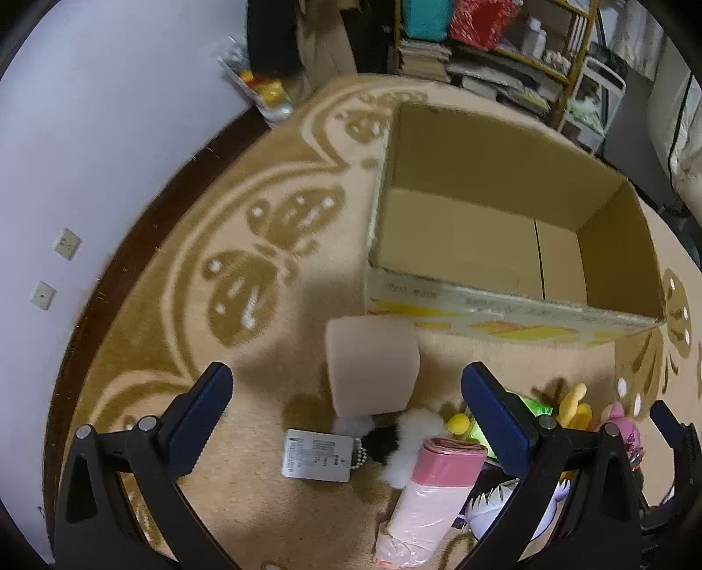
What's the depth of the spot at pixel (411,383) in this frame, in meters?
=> About 0.15 m.
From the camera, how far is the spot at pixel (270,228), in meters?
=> The camera is 0.28 m from the spot at pixel (270,228).
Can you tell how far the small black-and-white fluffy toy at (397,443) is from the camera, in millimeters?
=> Maybe 149 mm.
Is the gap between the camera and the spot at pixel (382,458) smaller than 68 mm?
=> no
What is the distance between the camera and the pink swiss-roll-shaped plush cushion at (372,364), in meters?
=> Estimated at 0.14 m.
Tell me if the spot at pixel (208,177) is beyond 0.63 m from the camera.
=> yes
